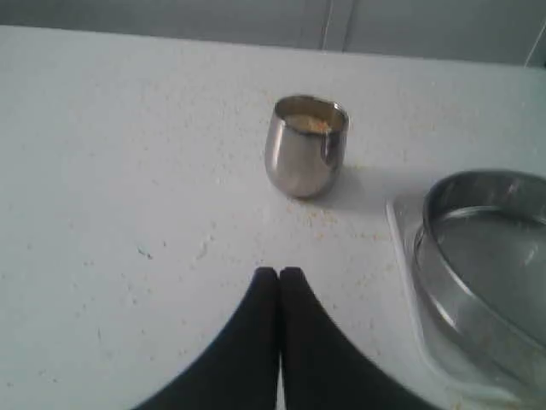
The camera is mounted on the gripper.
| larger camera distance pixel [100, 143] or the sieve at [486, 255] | pixel [100, 143] |
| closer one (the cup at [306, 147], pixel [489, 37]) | cup at [306, 147] |
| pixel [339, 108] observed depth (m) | 0.382 |
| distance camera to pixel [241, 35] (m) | 1.080 |
